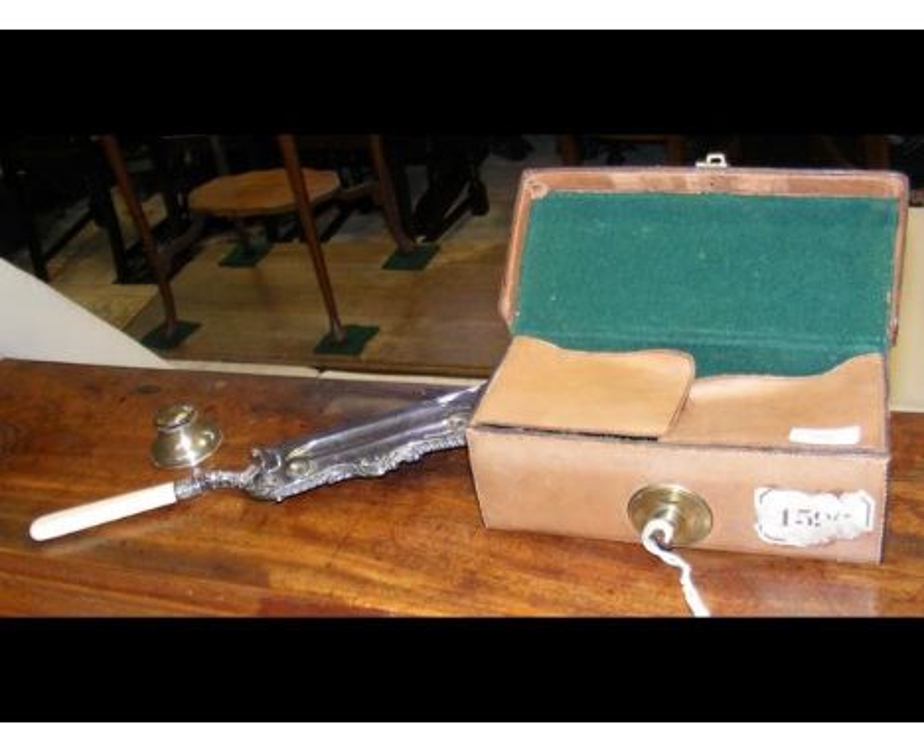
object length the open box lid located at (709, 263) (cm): 22.9
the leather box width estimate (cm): 22.1
